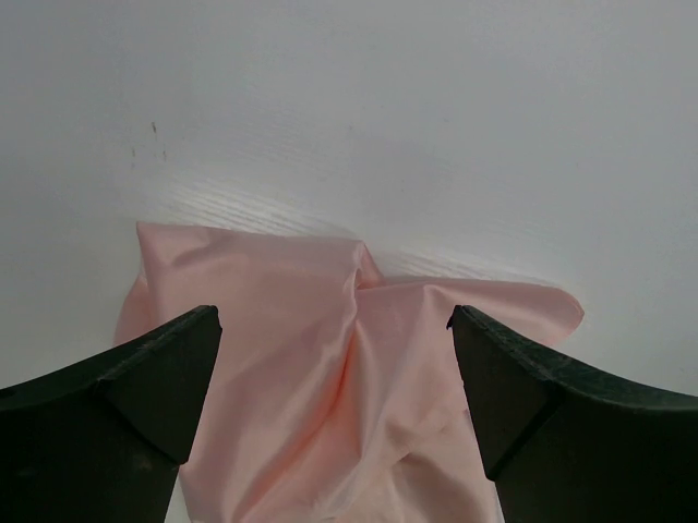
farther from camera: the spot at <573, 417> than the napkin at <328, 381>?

no

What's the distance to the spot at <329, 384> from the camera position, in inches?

It's roughly 10.5 inches from the lens.

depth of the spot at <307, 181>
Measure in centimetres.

Its depth is about 31.4 centimetres.

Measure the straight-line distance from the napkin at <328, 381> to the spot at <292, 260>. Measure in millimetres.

roughly 79 millimetres

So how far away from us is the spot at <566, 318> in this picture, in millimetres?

The spot at <566, 318> sits about 343 millimetres away.

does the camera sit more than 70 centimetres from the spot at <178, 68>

no

